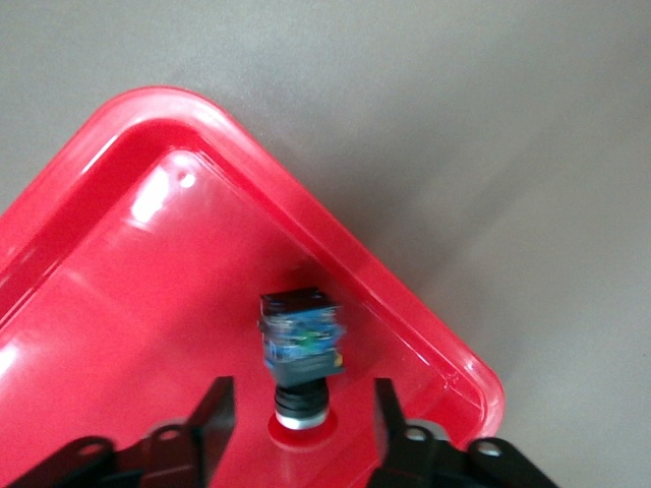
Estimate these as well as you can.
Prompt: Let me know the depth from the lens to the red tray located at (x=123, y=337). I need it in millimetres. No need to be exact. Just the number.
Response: 206

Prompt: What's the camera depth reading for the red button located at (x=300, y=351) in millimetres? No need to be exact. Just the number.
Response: 174

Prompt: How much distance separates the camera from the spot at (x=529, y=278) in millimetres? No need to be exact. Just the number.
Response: 240

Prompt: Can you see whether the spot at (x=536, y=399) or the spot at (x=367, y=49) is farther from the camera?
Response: spot at (x=536, y=399)

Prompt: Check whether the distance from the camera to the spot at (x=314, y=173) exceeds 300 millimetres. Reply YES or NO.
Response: NO.

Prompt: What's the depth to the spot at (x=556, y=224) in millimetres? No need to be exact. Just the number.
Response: 235

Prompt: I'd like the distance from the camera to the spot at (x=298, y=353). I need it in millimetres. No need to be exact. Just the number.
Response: 174

